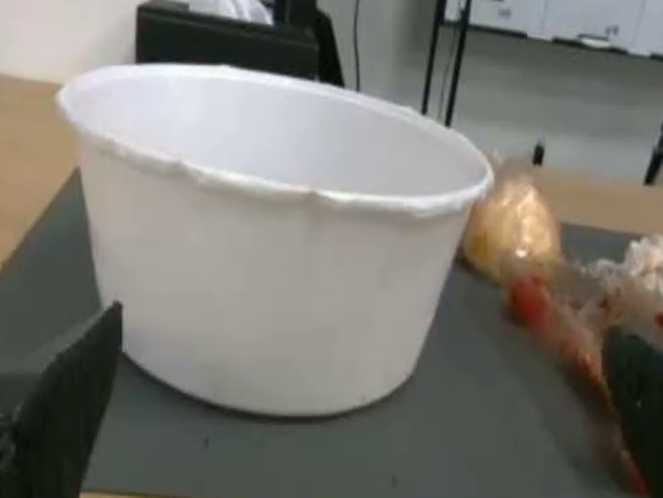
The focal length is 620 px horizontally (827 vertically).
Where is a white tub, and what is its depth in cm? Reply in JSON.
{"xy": [275, 215], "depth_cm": 25.4}
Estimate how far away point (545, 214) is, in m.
0.487
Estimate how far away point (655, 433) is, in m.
0.104
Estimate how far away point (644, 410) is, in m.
0.107
